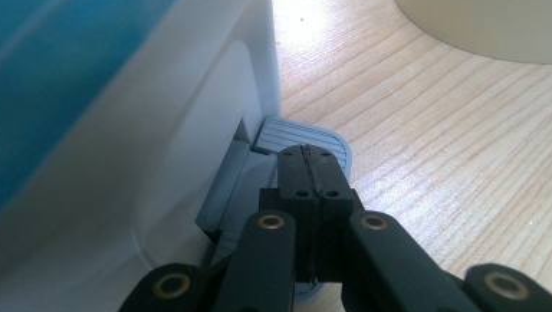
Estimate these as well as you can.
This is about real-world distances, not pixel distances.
The direct distance between point 430,16 and point 362,40 works out to 3.6 cm.
The distance between the lens and point 391,207 is 12.0 cm.
The depth of point 408,2 exceeds that of point 421,186 by 5.0 cm.
From the viewpoint of this photo, point 430,16 is 16.4 cm away.
Of point 485,203 and point 362,40, the more remote from the camera is point 362,40.
The estimated distance from point 408,2 to point 391,207 is 12.2 cm.
